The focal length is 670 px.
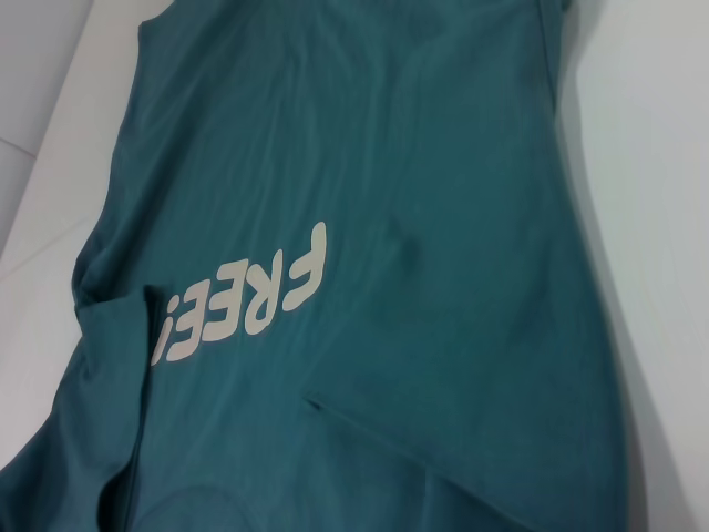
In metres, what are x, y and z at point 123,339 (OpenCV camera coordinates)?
(-0.168, 0.050, 0.479)

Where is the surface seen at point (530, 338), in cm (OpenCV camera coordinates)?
(6.2, 2.6, 24.7)

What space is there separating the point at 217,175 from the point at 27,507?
0.901 ft

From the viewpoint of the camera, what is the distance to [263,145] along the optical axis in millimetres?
468

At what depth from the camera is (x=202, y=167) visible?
20.76 inches

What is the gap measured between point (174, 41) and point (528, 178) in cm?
53.7

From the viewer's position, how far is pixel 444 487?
247mm

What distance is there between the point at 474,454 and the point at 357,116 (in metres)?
0.22

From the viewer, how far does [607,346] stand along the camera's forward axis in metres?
0.23

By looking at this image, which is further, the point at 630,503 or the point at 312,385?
the point at 312,385

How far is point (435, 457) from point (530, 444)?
0.04 meters

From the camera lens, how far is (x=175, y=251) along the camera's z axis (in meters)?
0.50

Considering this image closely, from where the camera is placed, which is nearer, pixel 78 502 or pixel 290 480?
pixel 290 480

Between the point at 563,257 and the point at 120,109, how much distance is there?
644mm

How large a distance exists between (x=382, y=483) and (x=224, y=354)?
0.523 feet

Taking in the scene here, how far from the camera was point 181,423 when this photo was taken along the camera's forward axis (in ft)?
1.31

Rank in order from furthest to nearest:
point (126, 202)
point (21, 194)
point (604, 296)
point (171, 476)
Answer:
point (21, 194), point (126, 202), point (171, 476), point (604, 296)

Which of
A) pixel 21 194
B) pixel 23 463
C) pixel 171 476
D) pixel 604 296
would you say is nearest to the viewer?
pixel 604 296

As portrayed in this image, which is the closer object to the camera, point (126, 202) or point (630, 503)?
point (630, 503)

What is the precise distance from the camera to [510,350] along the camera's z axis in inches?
9.87

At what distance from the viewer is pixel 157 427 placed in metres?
0.42

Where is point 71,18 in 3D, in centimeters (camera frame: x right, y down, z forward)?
(-46.4, -40.3, 108.8)

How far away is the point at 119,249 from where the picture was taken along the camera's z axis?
55.2 centimetres
